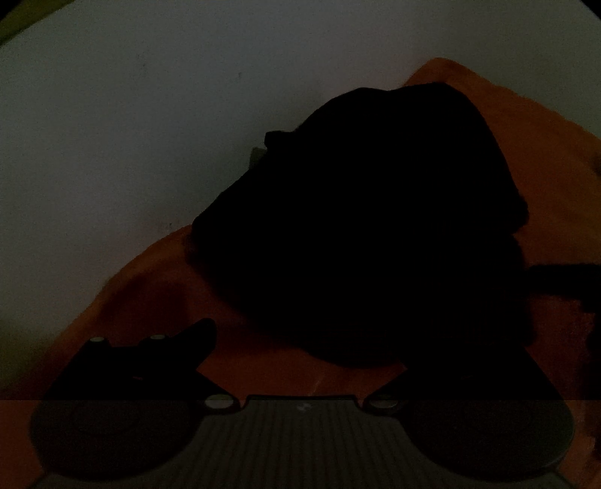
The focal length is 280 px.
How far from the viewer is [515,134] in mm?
433

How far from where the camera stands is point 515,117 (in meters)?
0.475

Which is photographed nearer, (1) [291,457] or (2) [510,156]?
(1) [291,457]

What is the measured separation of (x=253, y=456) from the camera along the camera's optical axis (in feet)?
0.145

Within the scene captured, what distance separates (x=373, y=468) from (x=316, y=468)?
0.011 meters

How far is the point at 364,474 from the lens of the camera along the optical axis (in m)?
0.040

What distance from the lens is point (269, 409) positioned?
5.8 centimetres

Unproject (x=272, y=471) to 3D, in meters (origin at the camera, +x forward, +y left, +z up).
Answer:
(0.041, 0.006, -0.040)

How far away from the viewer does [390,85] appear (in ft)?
1.906

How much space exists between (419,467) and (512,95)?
936 millimetres

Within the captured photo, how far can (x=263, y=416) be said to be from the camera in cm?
5.6

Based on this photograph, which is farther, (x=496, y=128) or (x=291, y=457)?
(x=496, y=128)

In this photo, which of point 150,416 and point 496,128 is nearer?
point 150,416

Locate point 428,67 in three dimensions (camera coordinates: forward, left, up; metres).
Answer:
(0.647, -0.376, 0.589)

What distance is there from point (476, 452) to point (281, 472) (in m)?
0.040

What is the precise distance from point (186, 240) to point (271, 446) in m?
0.341

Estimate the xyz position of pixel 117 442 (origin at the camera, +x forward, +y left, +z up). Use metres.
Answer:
(0.041, 0.041, -0.040)

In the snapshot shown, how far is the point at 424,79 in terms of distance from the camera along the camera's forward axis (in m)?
0.612

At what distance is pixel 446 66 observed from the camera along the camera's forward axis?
64.8cm

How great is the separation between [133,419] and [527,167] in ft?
1.945
